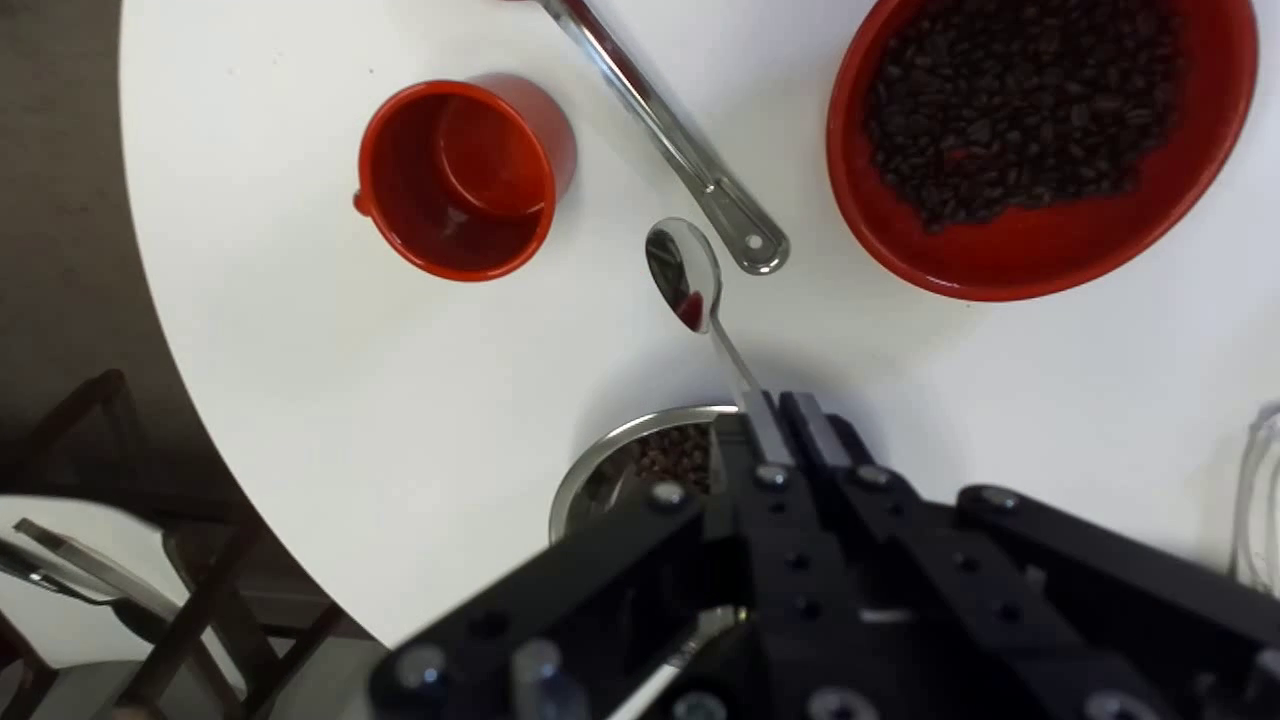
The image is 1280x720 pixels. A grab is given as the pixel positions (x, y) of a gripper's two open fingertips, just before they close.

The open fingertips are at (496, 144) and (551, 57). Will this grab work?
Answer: Yes

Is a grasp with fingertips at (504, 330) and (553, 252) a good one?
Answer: No

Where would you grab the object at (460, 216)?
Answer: [[492, 139], [558, 65]]

